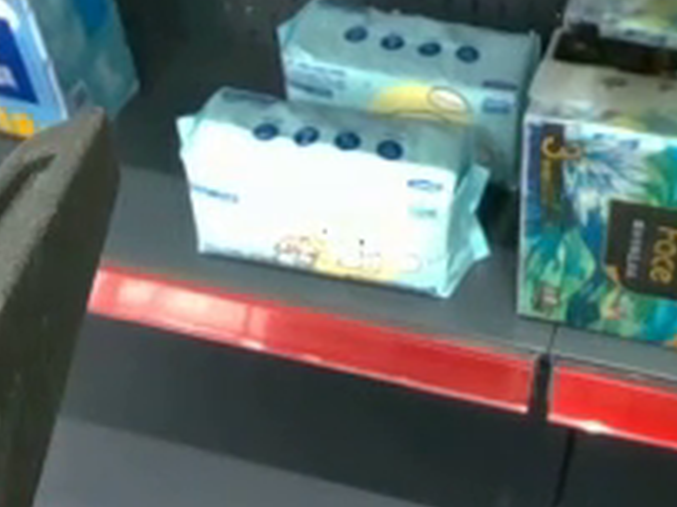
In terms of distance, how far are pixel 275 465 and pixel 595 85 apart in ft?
1.955

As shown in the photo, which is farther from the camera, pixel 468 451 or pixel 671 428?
pixel 468 451

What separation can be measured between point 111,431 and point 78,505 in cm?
8.4

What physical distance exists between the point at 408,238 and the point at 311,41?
19.0 centimetres

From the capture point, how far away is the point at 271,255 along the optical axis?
78.1 cm

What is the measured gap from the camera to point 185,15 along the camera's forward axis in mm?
1002

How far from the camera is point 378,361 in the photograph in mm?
765

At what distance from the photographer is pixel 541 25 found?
0.874 m

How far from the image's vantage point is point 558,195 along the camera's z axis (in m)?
0.656

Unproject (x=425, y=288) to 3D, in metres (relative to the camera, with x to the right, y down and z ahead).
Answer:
(0.063, 0.024, 0.762)

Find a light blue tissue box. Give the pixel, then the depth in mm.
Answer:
(341, 188), 729 mm

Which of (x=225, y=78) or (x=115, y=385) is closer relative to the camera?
(x=225, y=78)

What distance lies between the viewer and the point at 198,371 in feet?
3.875

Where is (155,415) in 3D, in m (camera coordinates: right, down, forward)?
(-0.181, 0.162, 1.148)

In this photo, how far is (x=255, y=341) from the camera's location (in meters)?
0.794

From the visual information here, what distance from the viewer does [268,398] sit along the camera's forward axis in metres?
1.149

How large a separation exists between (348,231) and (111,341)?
546 mm

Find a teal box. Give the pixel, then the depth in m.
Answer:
(645,138), 0.605 m

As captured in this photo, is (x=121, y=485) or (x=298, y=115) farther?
(x=121, y=485)
